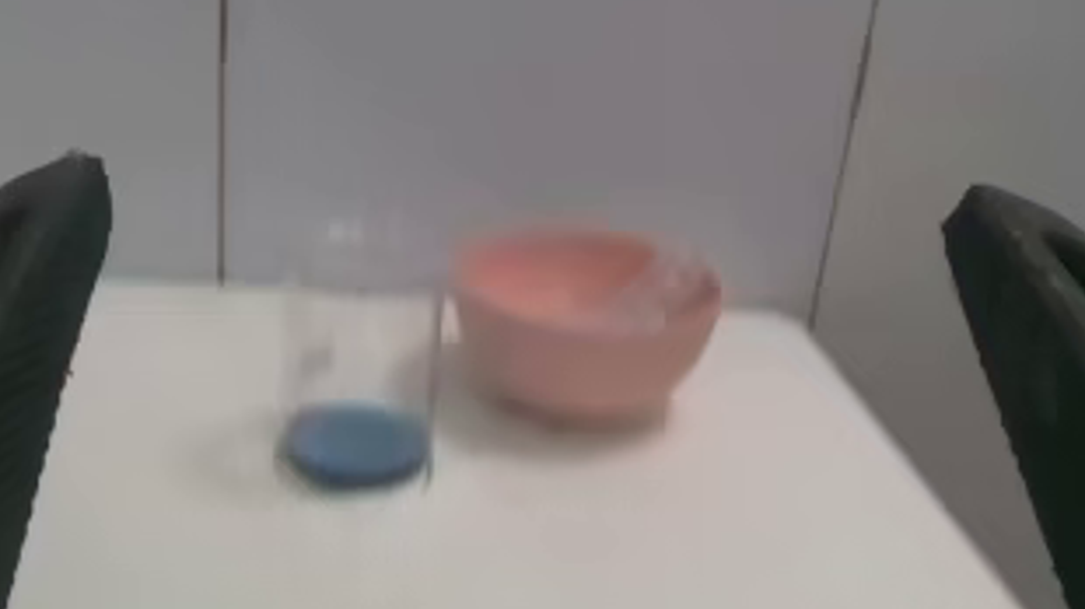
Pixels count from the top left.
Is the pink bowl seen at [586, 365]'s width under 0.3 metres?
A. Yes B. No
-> A. Yes
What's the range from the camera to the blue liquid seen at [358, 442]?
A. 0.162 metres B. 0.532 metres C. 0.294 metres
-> B. 0.532 metres
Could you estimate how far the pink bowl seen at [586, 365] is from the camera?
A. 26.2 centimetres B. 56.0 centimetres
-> B. 56.0 centimetres
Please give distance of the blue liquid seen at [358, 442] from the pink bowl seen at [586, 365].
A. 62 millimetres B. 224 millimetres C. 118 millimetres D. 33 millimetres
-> C. 118 millimetres
